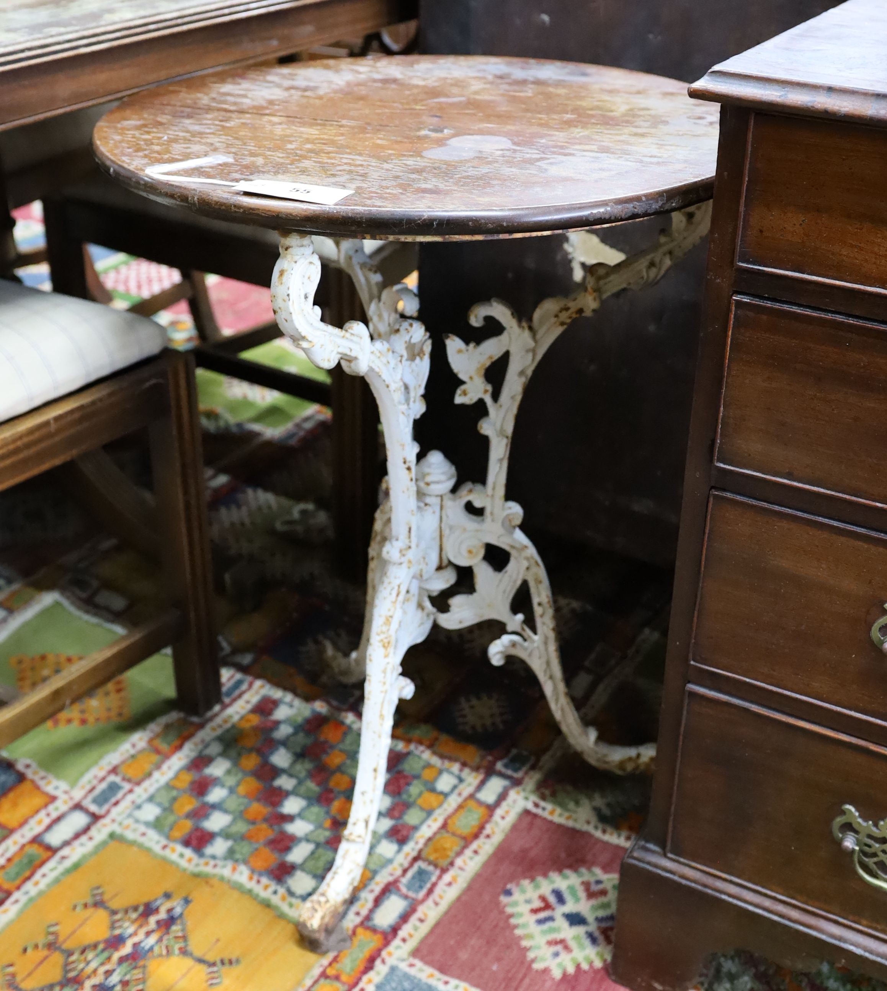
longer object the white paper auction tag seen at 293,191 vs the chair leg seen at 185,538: the chair leg
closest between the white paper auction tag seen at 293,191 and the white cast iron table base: the white paper auction tag
